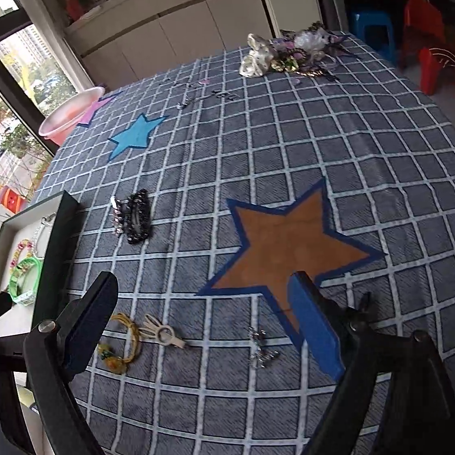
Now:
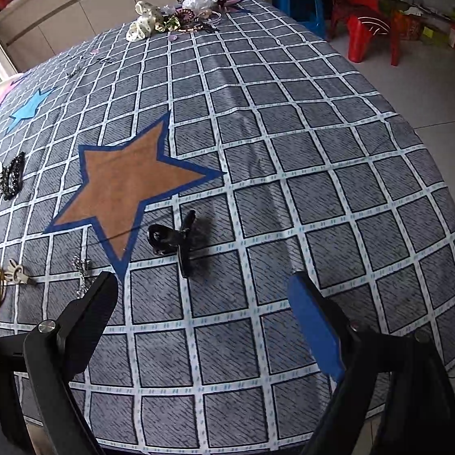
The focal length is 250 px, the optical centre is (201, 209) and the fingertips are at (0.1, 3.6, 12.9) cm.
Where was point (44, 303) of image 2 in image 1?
[202, 367]
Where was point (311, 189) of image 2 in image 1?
[444, 270]
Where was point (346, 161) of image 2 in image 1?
out of view
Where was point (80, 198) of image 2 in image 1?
[243, 263]
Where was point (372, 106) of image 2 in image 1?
out of view
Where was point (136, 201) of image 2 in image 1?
[311, 275]
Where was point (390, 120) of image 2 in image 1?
out of view
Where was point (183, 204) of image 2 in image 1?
[355, 283]
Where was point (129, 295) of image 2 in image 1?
[306, 364]
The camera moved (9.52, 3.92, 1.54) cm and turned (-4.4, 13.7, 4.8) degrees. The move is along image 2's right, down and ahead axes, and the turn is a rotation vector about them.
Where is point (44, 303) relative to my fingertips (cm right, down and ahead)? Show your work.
In image 1: (202, 367)
Lens distortion: too large to triangulate
Depth by eye ≈ 16.1 cm
Right of the camera ≈ -12.6 cm
Down from the camera ≈ 7.5 cm
Offset = (right, down, depth) - fingertips = (-12.6, 7.5, 16.1) - (0.1, 3.6, 12.9) = (-12.7, 3.9, 3.2) cm
Between the fingers? no
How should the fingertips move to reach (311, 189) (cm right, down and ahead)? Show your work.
In image 1: (444, 270)
Lens distortion: too large to triangulate
Depth by eye ≈ 16.2 cm
Right of the camera ≈ 7.6 cm
Down from the camera ≈ -1.4 cm
Offset = (right, down, depth) - fingertips = (7.6, -1.4, 16.2) - (0.1, 3.6, 12.9) = (7.5, -5.0, 3.3) cm
Between the fingers? no
